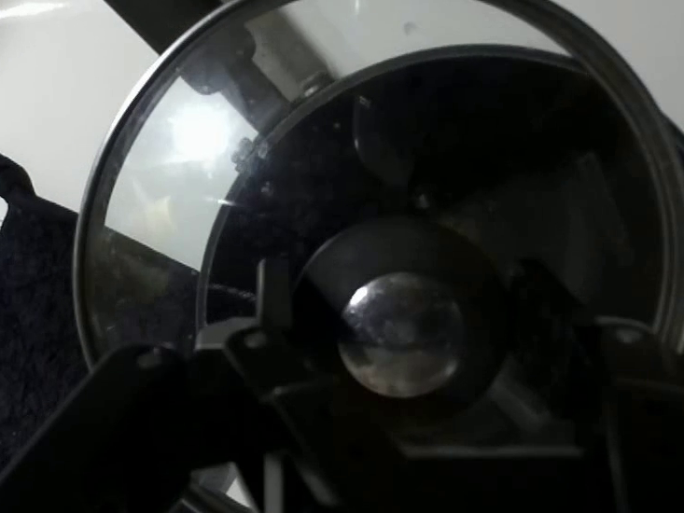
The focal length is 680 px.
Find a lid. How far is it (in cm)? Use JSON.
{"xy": [391, 91], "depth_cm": 20.5}
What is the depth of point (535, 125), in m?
0.207
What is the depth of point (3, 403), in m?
0.362
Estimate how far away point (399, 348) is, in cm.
15.9
